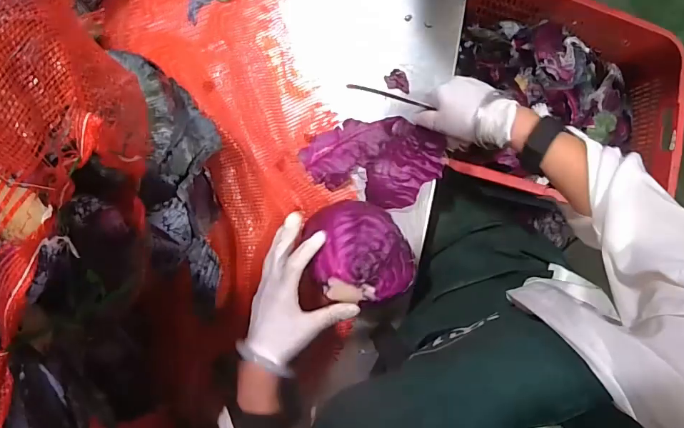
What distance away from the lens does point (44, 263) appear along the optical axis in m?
0.228

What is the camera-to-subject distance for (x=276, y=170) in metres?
0.550

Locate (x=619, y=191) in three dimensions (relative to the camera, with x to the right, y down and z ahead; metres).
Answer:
(0.231, -0.011, 0.315)

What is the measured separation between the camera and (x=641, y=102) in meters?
0.849

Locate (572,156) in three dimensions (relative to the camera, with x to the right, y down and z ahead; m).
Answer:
(0.206, -0.047, 0.353)

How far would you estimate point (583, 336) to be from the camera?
0.256 metres

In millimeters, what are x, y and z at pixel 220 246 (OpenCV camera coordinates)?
(-162, 46, 572)

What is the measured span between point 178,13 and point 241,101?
193 mm

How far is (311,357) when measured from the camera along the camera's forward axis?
1.783 ft

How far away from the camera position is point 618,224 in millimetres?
306

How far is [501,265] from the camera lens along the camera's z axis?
1.768 ft

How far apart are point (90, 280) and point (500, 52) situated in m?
0.883

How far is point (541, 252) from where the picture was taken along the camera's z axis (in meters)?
0.532

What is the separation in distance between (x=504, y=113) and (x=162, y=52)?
471 millimetres

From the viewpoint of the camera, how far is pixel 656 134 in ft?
2.558
